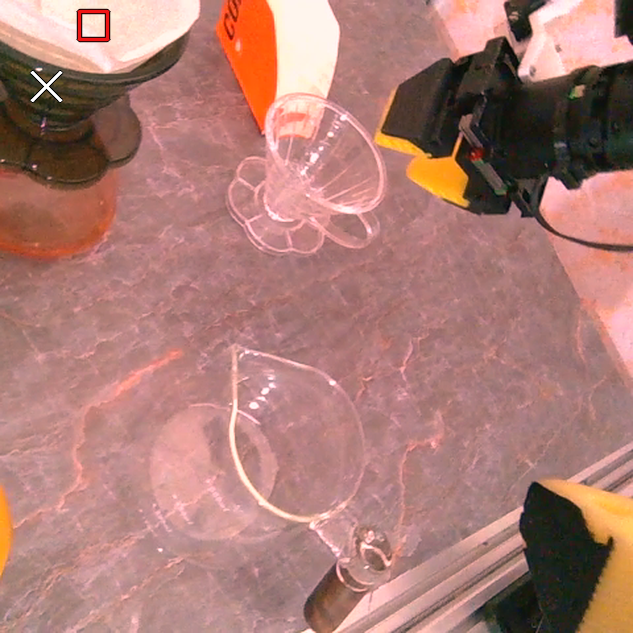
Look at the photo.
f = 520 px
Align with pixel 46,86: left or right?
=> Left
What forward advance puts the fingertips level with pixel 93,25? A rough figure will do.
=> 6 inches
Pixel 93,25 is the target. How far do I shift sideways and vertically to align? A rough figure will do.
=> Left by 3 inches, up by 3 inches
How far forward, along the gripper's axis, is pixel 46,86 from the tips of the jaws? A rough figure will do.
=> 6 inches
